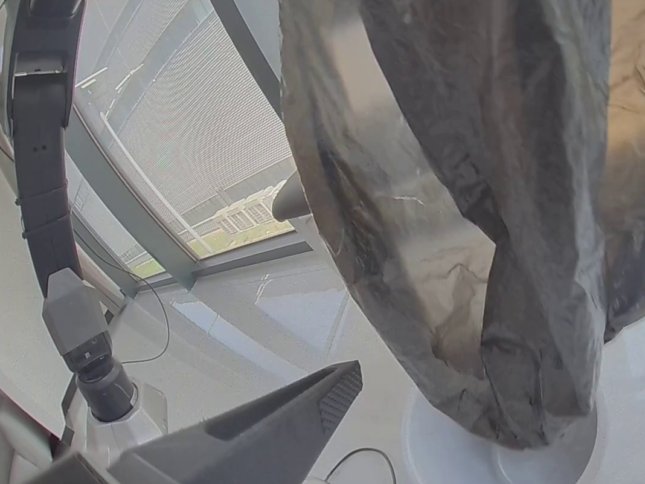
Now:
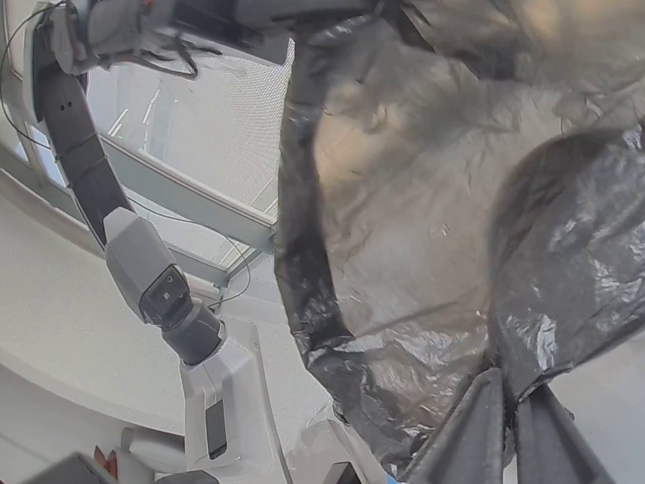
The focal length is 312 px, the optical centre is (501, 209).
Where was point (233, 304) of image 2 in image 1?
[136, 316]
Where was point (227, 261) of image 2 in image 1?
[141, 271]
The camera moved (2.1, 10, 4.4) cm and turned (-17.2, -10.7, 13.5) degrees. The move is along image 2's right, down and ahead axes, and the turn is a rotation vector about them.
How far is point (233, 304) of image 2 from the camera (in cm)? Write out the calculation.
Same point in image 1: (136, 316)
Lens distortion: too large to triangulate
Depth by eye ≈ 186.0 cm
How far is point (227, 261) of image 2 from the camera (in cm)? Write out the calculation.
Same point in image 1: (141, 271)
Lens distortion: too large to triangulate
Depth by eye ≈ 202.5 cm
